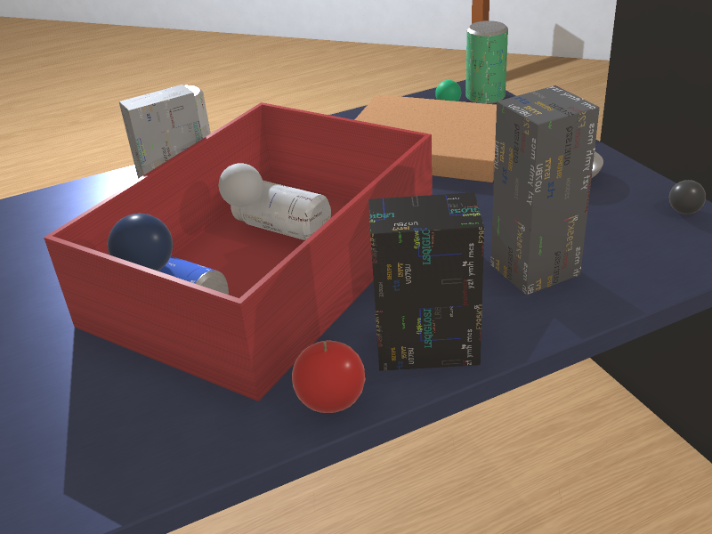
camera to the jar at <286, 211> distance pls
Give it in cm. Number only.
97.6
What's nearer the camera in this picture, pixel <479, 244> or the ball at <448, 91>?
pixel <479, 244>
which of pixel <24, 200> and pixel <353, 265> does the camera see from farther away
pixel <24, 200>
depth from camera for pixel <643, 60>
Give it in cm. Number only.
148.2
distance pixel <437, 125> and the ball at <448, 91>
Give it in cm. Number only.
13.8
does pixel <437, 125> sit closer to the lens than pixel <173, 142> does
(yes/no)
no
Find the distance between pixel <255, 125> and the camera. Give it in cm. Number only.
108.0
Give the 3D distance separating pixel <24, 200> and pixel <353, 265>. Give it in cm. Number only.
56.1
